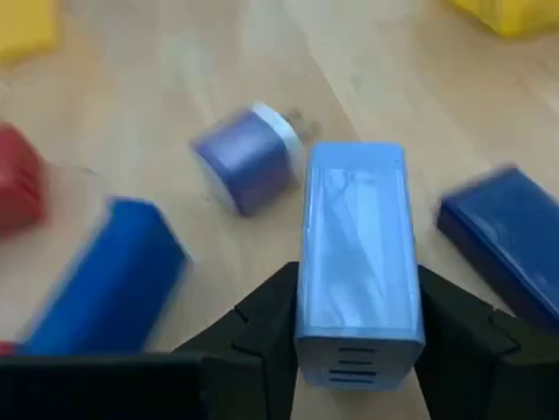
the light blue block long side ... 63 millimeters
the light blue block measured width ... 25 millimeters
